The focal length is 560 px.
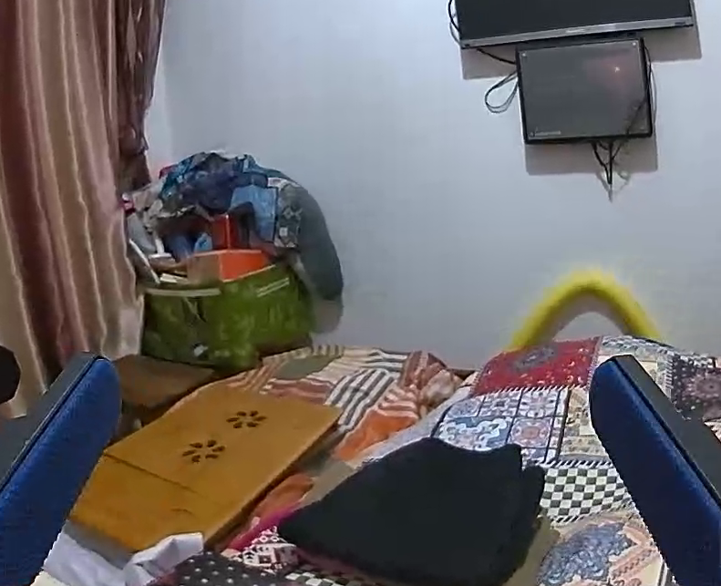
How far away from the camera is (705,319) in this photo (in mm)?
1535

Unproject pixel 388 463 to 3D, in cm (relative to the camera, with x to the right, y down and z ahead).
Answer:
(3.7, 22.6, 72.5)

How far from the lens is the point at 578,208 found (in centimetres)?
164.0

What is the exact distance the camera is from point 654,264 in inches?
61.79

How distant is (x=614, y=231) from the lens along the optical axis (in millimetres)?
1604

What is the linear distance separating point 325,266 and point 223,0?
117.0 cm

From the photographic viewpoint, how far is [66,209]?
5.734ft

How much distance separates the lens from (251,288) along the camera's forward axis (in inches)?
72.77

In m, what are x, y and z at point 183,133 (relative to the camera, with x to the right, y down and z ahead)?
(-0.763, -0.670, 2.277)

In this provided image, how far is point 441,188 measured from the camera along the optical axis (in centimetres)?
182.9

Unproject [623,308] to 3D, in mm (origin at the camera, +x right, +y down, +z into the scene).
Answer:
(819, 70, 1635)

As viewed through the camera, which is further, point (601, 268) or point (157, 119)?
point (157, 119)

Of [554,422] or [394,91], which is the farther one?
[394,91]

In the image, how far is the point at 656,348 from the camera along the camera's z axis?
38.36 inches

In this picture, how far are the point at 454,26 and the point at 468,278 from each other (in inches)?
32.69

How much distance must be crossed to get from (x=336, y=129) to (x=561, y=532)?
5.295 ft

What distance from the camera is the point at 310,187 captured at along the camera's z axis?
80.89 inches

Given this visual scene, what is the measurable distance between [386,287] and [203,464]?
1.18m

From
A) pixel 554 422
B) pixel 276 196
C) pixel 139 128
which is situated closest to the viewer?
pixel 554 422

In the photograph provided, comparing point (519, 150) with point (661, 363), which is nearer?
point (661, 363)

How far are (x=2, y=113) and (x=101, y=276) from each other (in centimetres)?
67.2

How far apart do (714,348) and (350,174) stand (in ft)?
4.53

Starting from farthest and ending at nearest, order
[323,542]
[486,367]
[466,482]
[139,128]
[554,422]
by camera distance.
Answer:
[139,128]
[486,367]
[554,422]
[466,482]
[323,542]
